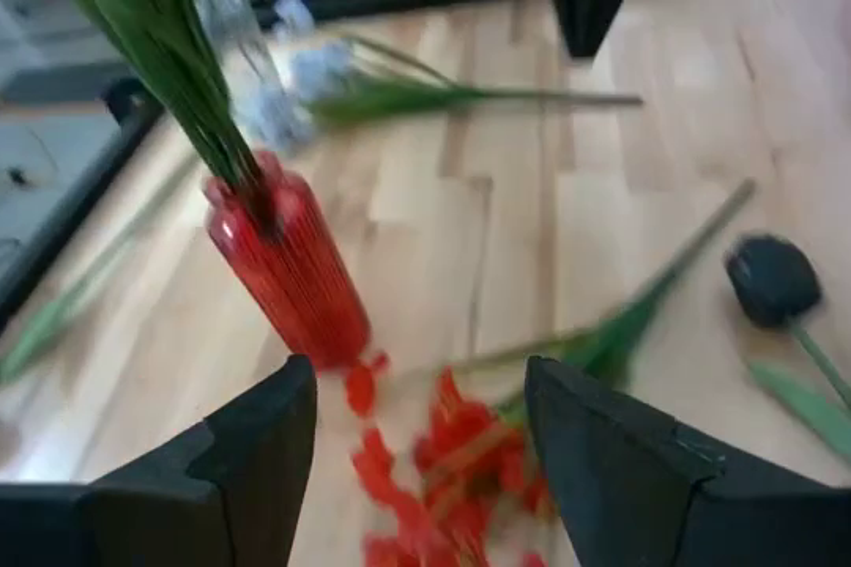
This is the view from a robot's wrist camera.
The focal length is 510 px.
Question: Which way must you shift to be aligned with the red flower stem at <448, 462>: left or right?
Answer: Right, that's it.

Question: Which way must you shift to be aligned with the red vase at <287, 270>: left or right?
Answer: Left, that's it.

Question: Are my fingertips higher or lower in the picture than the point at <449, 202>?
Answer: The fingertips are lower in the picture.

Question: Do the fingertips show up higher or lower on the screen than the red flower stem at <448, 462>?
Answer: In the frame, the fingertips appear higher than the red flower stem at <448, 462>.

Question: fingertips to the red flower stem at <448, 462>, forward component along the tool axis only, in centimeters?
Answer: Around 8.3 centimeters forward.

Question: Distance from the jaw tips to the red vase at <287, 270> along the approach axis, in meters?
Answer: It's 0.129 meters.

